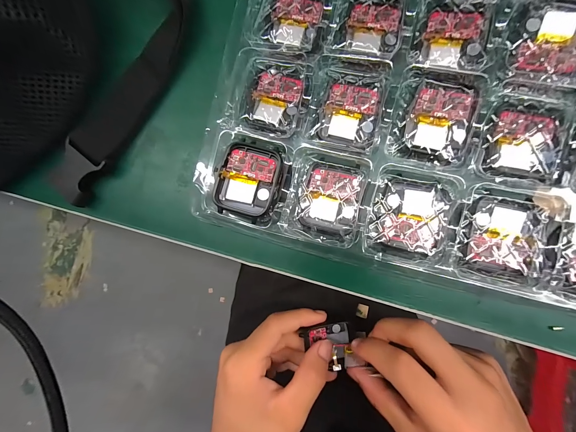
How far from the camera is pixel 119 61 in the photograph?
0.187 meters

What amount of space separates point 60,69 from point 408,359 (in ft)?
0.995

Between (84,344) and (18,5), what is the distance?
1.160 metres

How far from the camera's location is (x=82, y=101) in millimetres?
186

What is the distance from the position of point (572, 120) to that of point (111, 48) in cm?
29.2

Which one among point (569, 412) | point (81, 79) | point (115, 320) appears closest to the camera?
point (81, 79)

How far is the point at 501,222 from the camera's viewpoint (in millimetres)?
145

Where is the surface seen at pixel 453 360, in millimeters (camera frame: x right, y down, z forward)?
(105, 91, 161)

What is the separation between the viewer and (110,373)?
1032 mm

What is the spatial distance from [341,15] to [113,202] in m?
0.201

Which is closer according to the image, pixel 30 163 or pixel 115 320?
pixel 30 163

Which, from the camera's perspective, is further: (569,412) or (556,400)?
(569,412)

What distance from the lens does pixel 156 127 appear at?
0.191m

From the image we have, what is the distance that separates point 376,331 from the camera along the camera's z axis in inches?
7.76

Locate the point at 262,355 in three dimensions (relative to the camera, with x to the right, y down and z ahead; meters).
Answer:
(-0.019, 0.103, 0.188)

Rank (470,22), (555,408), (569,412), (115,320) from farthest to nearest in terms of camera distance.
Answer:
(115,320) > (569,412) > (555,408) > (470,22)

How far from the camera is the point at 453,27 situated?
15.5 centimetres

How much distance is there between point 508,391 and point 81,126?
34.8 centimetres

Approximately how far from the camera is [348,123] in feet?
0.537

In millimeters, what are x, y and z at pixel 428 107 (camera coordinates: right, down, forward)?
(85, -65, 153)

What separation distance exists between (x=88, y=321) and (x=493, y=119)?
4.093 ft

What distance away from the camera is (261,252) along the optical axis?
6.88 inches

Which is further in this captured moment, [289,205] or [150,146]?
[150,146]
